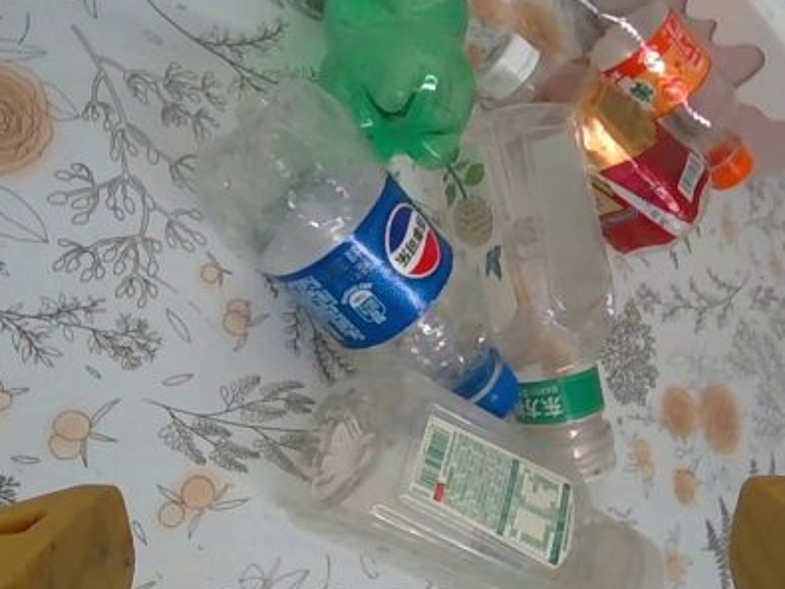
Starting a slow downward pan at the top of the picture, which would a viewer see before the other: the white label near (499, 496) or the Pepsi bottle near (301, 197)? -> The Pepsi bottle.
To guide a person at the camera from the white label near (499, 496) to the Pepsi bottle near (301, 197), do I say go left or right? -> Left.
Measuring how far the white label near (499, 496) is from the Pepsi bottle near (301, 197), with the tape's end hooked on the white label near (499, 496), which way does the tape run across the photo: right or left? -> Left.
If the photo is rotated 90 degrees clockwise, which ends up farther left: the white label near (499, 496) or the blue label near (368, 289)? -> The white label.
